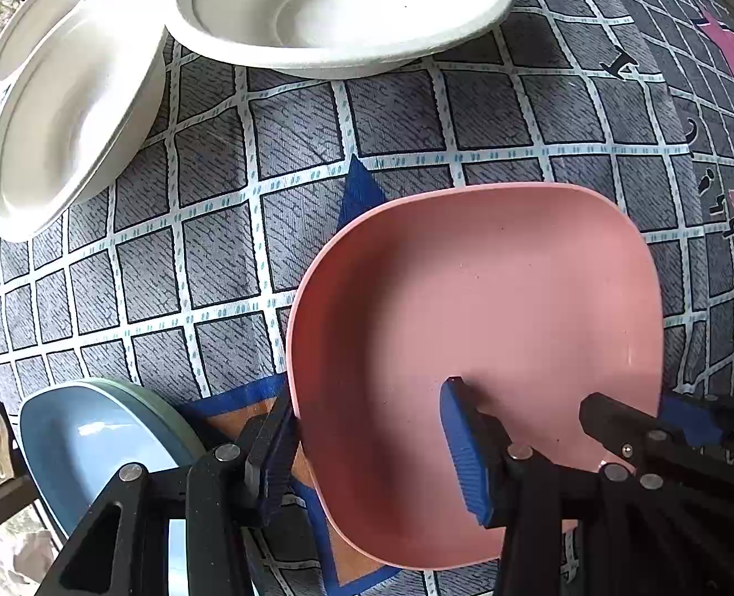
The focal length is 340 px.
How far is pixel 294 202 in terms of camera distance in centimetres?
12.9

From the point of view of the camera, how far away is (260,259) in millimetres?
132

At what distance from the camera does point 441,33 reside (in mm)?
66

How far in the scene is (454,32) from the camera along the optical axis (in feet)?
0.21

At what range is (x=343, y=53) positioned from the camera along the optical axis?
0.218 feet

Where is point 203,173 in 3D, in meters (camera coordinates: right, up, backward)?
(-0.072, 0.055, -0.132)

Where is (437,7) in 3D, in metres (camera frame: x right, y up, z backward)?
(0.028, 0.118, -0.100)

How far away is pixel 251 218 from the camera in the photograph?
0.431 feet

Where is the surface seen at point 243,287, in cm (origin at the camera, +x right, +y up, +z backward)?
(-5.0, 0.4, -13.4)

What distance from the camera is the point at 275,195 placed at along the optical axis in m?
0.13

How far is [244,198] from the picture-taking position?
13.1cm

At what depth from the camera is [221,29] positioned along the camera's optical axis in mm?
90
